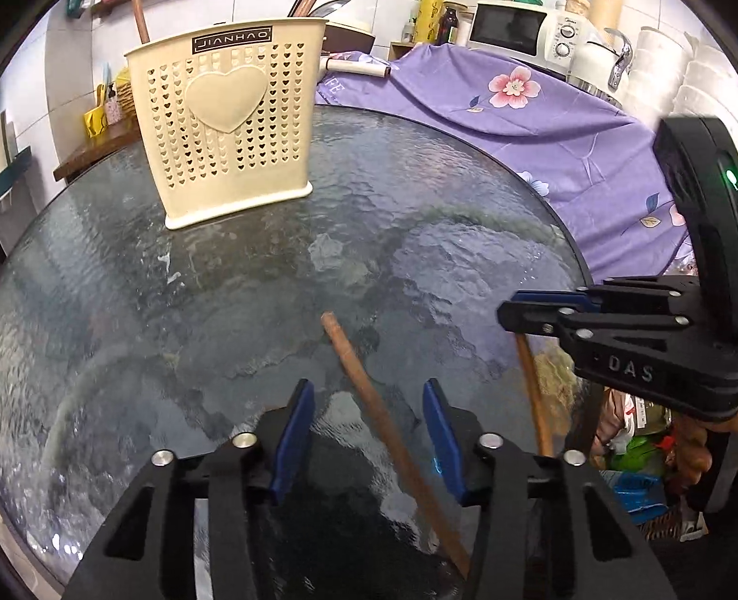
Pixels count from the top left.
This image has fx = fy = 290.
Question: Which is farther from the spot the photo was taken from, the point at (481, 336) or the point at (344, 138)?
Answer: The point at (344, 138)

Question: How far does the camera sit from the point at (391, 547)? No need to be exact.
Answer: About 9 cm

Question: Which of the point at (313, 102) and the point at (581, 214) is the camera farther from?
Answer: The point at (581, 214)

Question: What's the camera's distance to the point at (308, 277)? No need to be exact.
Answer: About 18 cm

Question: Depth estimate for the point at (495, 460), please. No need to be exact.
Answer: About 6 cm

Question: How far from the point at (391, 547) is the point at (581, 214)? No need to be exact.
Answer: About 67 cm

Question: What distance separates the point at (344, 138) from the point at (481, 336)? No need to be exact.
Answer: About 34 cm

Question: Tell me the distance between the point at (313, 102) and the point at (495, 460). No need to be exact.
Answer: About 24 cm

